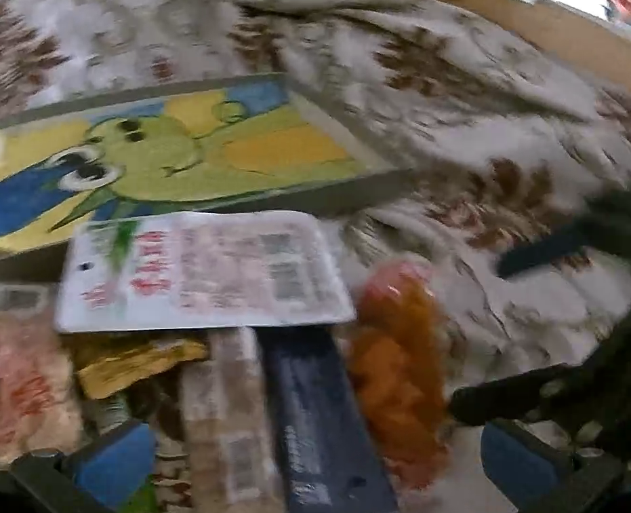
- The spot at pixel 278,26: more than 46 centimetres from the lens or not? Return a boolean.
- true
- For this image, is the spot at pixel 110,245 less than 10 centimetres away from the camera? Return a boolean.
- false
- Can you tell how far the spot at pixel 325,115 is from the camera?
- I'd say 51.1 centimetres.
